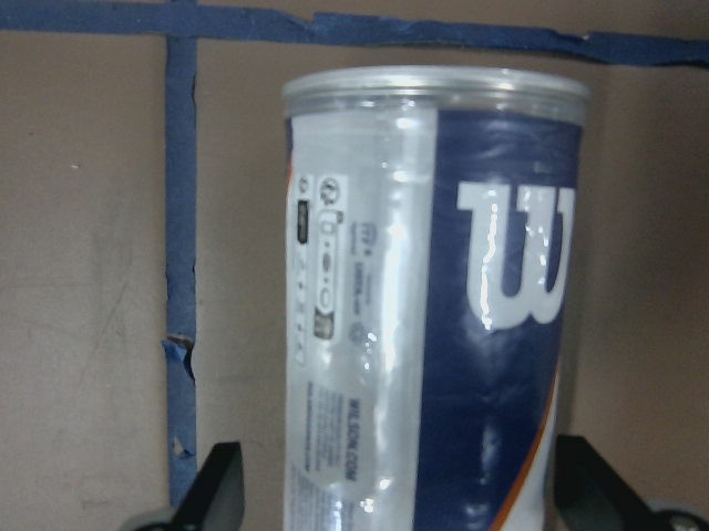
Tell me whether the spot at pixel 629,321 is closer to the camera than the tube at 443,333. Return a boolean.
false

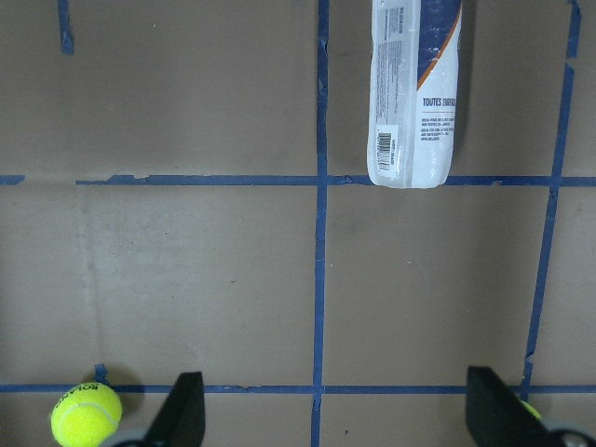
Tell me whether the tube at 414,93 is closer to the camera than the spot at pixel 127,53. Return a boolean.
true

